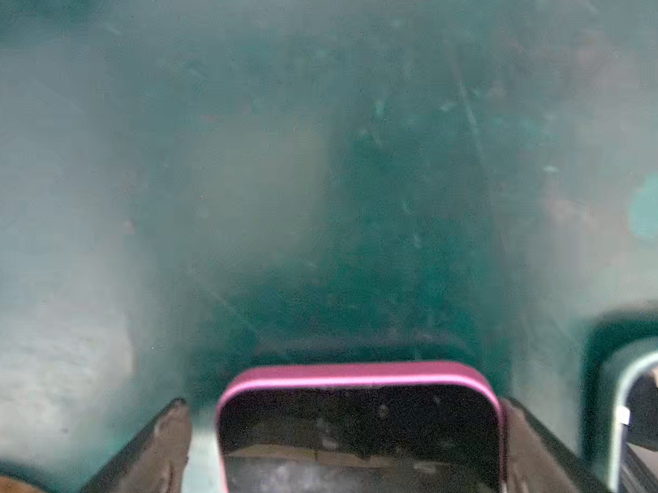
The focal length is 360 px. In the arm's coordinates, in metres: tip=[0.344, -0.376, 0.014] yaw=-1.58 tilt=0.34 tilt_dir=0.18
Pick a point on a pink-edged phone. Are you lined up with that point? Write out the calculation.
Pink-edged phone: pixel (360, 465)
Where the gripper would land: (336, 428)
Gap right in the image ≈ 0.007 m
Gap up in the image ≈ -0.008 m
Image right, in the arm's axes = (cos(yaw), sin(yaw)) = (cos(-1.58), sin(-1.58)) = (-0.009, -1.000)
Image up, in the arm's axes = (-sin(yaw), cos(yaw)) = (1.000, -0.009)
Move = gap right · image right + gap up · image up = 0.007 · (-0.009, -1.000) + (-0.008) · (1.000, -0.009) = (-0.008, -0.007) m
Target = tip + move = (0.344, -0.376) + (-0.008, -0.007) = (0.336, -0.383) m
Distance to move = √((-0.008)² + (-0.007)²) = 0.011 m
Lined up (within 0.02 m)? 0.011 < 0.02, so yes
